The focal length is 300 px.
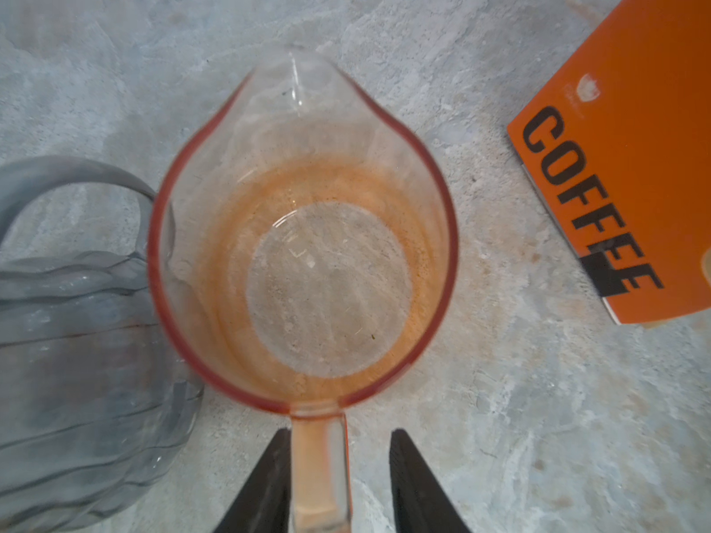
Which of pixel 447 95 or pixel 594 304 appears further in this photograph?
pixel 447 95

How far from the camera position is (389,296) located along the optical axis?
6.15 inches

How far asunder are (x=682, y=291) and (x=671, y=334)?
4.8cm

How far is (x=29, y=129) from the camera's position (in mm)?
172

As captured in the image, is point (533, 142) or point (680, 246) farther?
point (533, 142)

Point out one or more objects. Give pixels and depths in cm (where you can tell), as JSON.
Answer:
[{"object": "grey glass jug", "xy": [39, 368]}, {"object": "orange-tinted carafe", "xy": [308, 239], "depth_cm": 16.1}]

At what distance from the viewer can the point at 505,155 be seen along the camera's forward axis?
0.172 meters

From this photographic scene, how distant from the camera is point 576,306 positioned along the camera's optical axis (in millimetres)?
157

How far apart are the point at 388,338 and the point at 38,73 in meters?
0.259

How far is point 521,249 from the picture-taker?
0.162 meters

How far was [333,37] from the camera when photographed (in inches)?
7.27

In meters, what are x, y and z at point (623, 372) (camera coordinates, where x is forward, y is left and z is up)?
(0.151, -0.131, -0.049)

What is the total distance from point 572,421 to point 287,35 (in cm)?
25.2

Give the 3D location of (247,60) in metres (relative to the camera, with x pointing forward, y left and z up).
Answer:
(0.181, 0.066, 0.117)

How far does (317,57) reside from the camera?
0.178 m

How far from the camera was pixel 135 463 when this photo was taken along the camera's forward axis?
0.372ft

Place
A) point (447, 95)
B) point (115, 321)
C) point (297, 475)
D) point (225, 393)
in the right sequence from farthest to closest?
1. point (447, 95)
2. point (225, 393)
3. point (115, 321)
4. point (297, 475)

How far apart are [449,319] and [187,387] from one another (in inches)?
5.02
